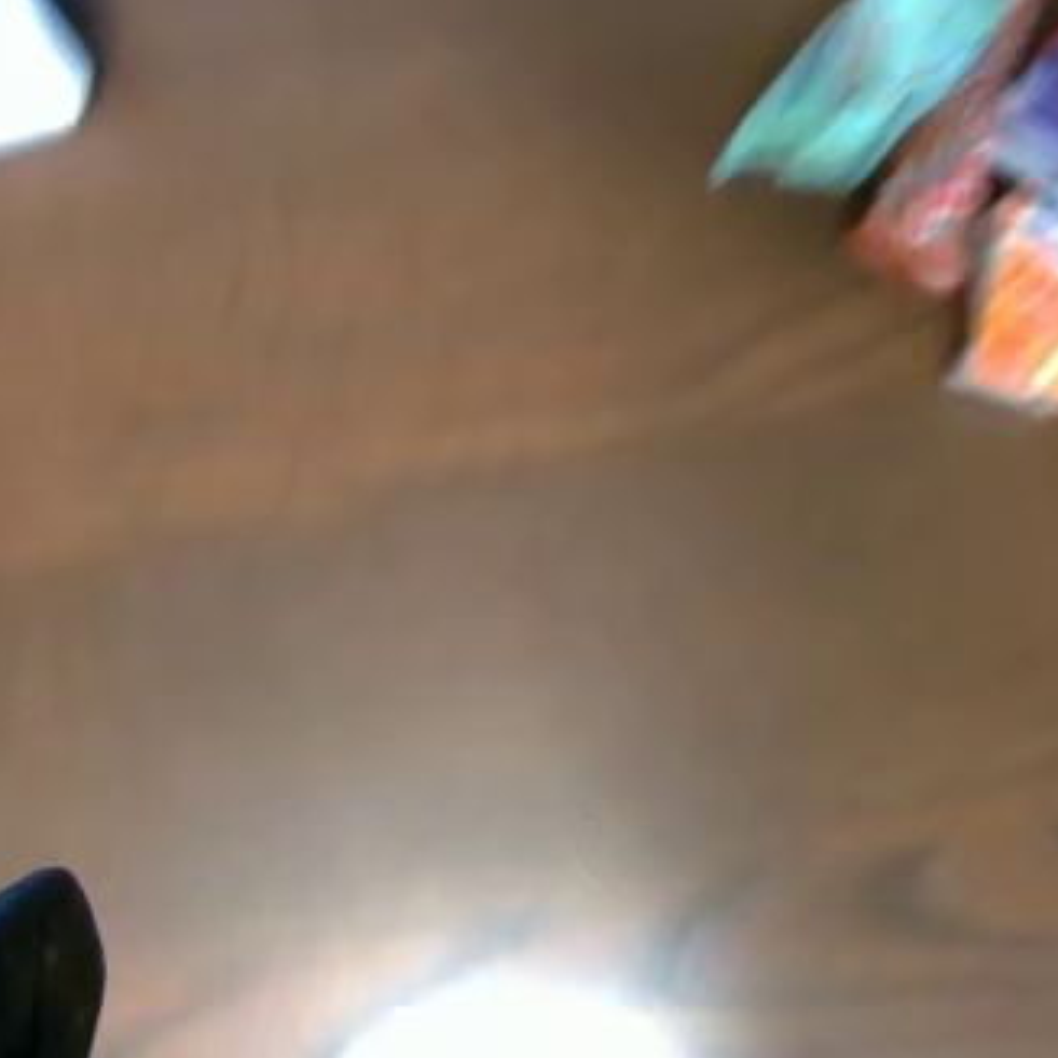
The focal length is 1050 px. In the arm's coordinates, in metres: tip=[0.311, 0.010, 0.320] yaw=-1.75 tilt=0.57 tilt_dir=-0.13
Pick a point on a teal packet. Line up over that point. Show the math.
Teal packet: at (878, 66)
Spot straight below the gripper: (623, 753)
Error right in the picture: about 0.099 m
Error up in the picture: about 0.261 m
Picture right, in the arm's axes = (cos(yaw), sin(yaw)) = (cos(-1.75), sin(-1.75)) = (-0.178, -0.984)
Picture up, in the arm's axes = (-sin(yaw), cos(yaw)) = (0.984, -0.178)
Move = error right * picture right + error up * picture up = 0.099 * (-0.178, -0.984) + 0.261 * (0.984, -0.178) = (0.239, -0.144) m
Target = tip + move = (0.311, 0.010) + (0.239, -0.144) = (0.550, -0.134) m
Length of the move = sqrt(0.239^2 + (-0.144)^2) = 0.279 m
Lined up before the move (within 0.02 m)? 0.279 >= 0.02, so no
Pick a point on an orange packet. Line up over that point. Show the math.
Orange packet: at (1030, 363)
Spot straight below the gripper: (623, 753)
Error right in the picture: about 0.157 m
Error up in the picture: about 0.149 m
Picture right, in the arm's axes = (cos(yaw), sin(yaw)) = (cos(-1.75), sin(-1.75)) = (-0.178, -0.984)
Picture up, in the arm's axes = (-sin(yaw), cos(yaw)) = (0.984, -0.178)
Move = error right * picture right + error up * picture up = 0.157 * (-0.178, -0.984) + 0.149 * (0.984, -0.178) = (0.119, -0.181) m
Target = tip + move = (0.311, 0.010) + (0.119, -0.181) = (0.430, -0.171) m
Length of the move = sqrt(0.119^2 + (-0.181)^2) = 0.217 m
Lined up before the move (within 0.02 m)? 0.217 >= 0.02, so no
